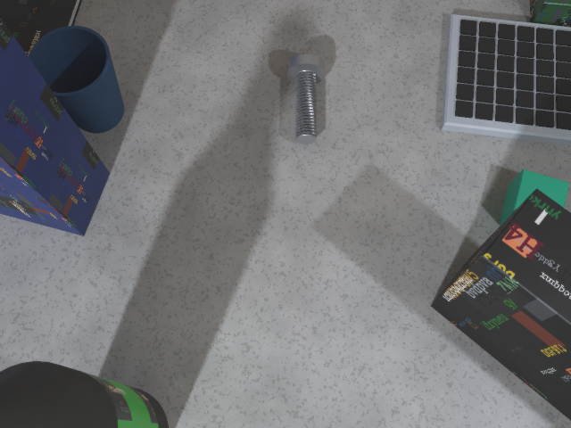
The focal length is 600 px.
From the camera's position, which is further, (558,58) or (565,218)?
(558,58)

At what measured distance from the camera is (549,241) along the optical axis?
38.2 cm

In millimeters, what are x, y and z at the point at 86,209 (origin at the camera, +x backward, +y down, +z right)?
(-543, -4, -179)

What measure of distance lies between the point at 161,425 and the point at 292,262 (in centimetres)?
17.5

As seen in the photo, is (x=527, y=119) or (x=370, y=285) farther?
(x=527, y=119)

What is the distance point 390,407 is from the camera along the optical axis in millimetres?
496

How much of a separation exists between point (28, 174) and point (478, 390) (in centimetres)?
39.4

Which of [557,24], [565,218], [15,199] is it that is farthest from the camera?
[557,24]

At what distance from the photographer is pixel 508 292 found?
0.392 meters

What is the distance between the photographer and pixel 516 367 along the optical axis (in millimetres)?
488

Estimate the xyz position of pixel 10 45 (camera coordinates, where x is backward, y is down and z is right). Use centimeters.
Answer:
(-37.6, -10.5, -17.2)

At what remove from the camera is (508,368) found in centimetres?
50.3

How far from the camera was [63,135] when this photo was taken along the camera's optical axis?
1.540 feet

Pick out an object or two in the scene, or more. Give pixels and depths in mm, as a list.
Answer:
- bolt (305, 101): 566 mm
- cup (77, 69): 571 mm

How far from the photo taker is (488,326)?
463mm

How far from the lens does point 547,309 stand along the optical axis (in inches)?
14.59

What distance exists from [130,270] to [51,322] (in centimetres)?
8.0

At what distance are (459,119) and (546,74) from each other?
0.101 m
